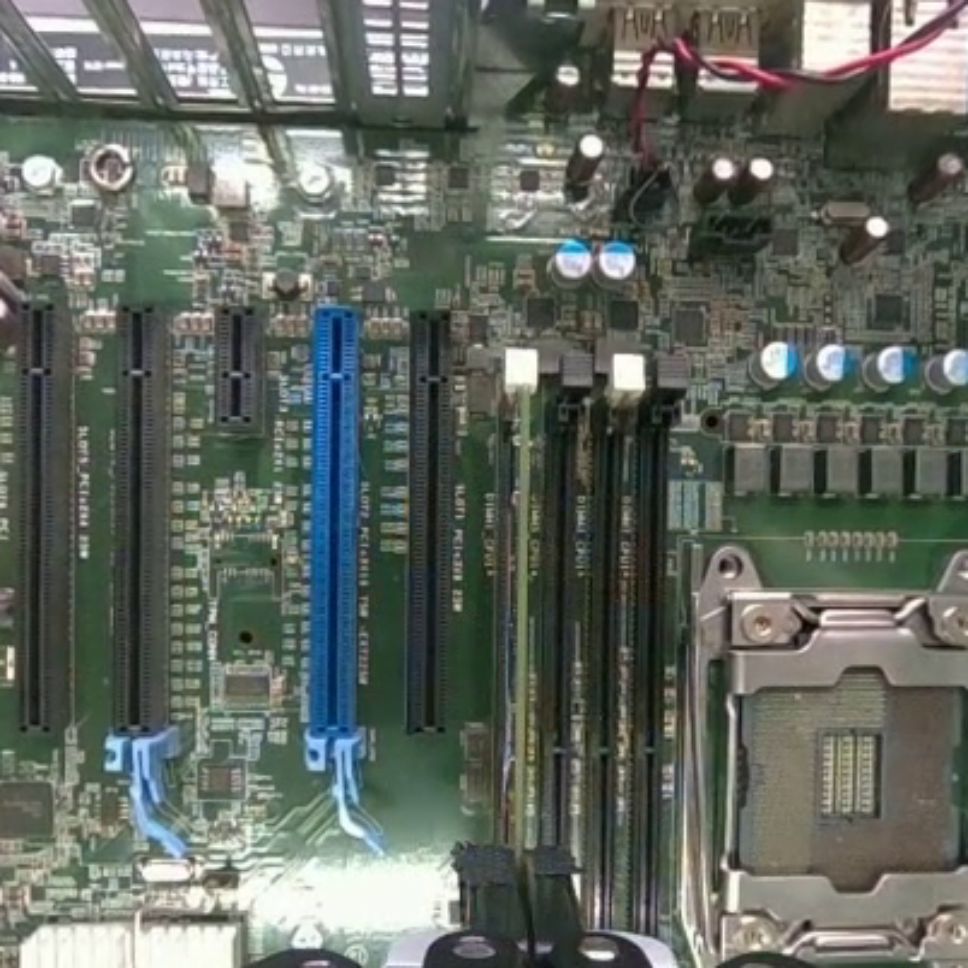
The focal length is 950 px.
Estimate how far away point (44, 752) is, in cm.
20.6
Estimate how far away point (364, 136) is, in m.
0.208
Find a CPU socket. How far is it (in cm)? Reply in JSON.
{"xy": [851, 822], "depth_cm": 21.5}
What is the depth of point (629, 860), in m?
0.213
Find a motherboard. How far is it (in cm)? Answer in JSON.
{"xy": [338, 506], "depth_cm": 20.3}
